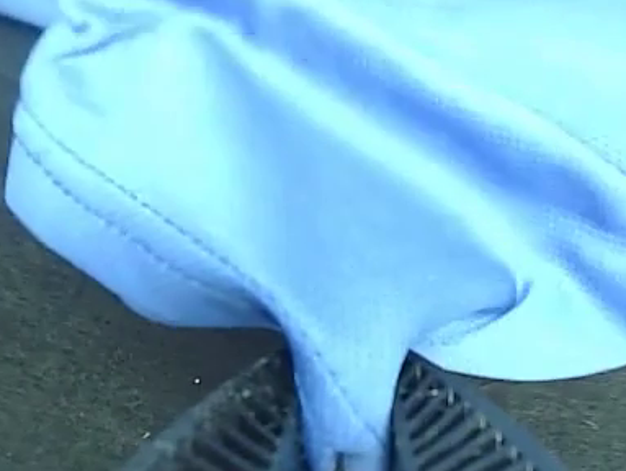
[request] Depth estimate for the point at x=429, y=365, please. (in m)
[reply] around 0.122 m
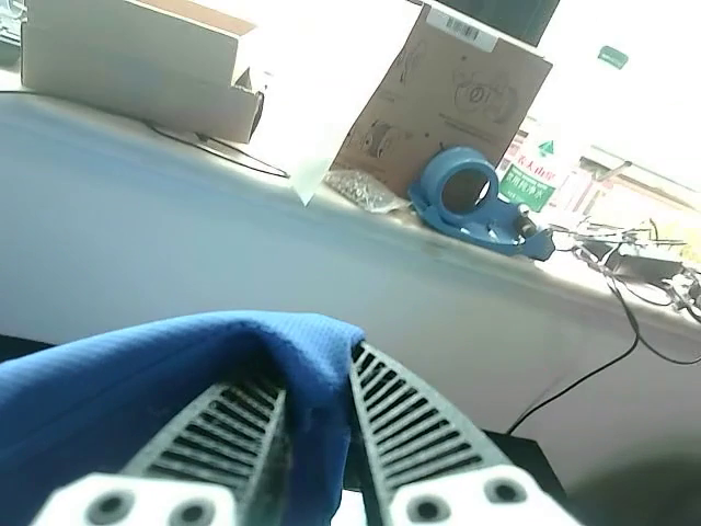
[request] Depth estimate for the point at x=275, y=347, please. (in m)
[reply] around 0.117 m
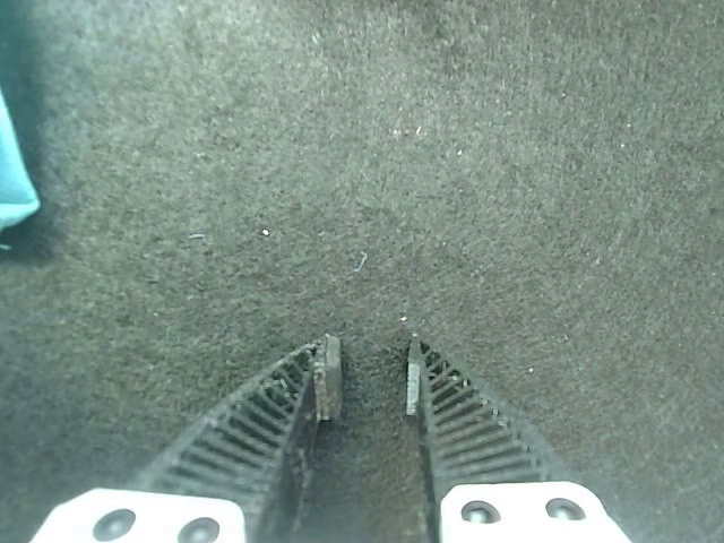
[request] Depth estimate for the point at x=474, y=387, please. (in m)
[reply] around 0.113 m
